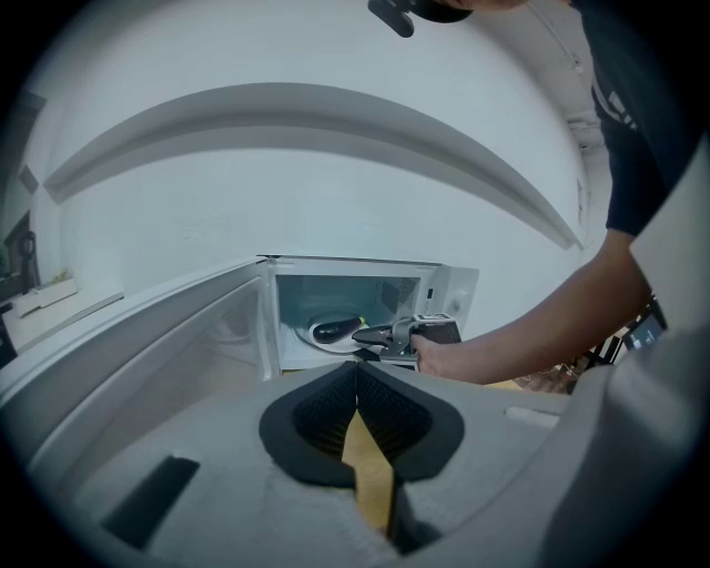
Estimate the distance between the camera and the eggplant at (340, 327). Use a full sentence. In this image, the depth of the eggplant at (340, 327) is roughly 36.9 cm.
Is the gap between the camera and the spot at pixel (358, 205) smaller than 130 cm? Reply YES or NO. YES
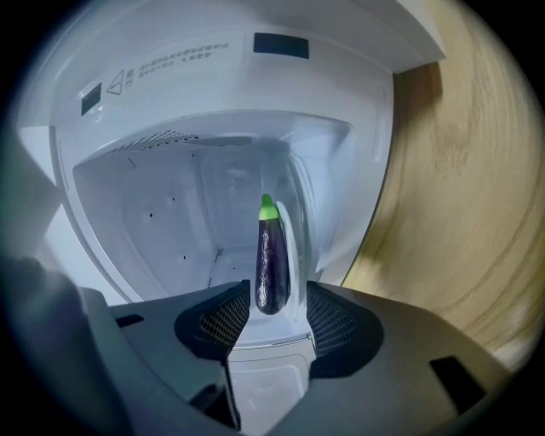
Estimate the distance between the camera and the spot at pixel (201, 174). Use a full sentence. In this image, the depth of the spot at pixel (201, 174) is roughly 23.7 cm.
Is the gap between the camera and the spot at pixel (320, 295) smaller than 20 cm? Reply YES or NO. YES
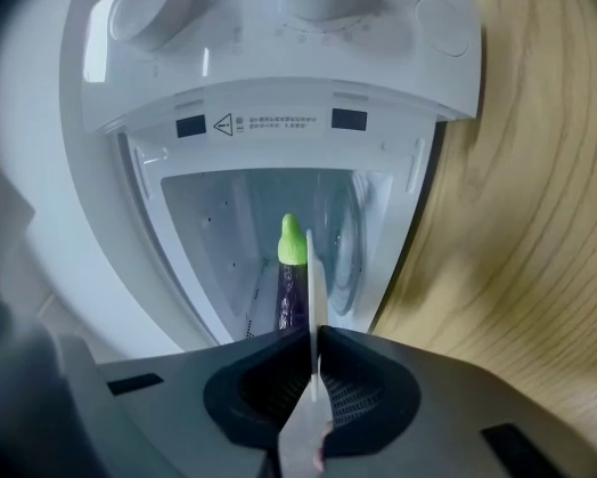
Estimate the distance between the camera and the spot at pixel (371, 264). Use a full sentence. In this image, the depth of the spot at pixel (371, 264) is roughly 16.8 cm.
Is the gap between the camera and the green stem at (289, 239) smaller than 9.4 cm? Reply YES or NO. NO
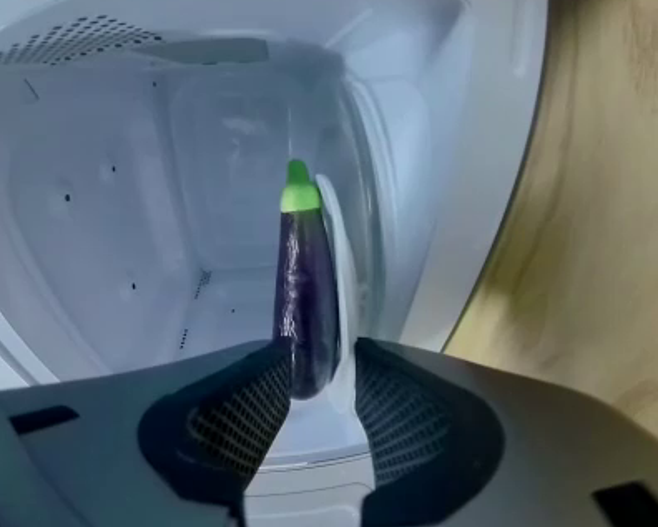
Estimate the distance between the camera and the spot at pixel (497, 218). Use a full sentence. In this image, the depth of the spot at pixel (497, 218) is roughly 8.2 cm.
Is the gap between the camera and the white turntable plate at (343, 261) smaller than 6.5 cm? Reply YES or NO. NO
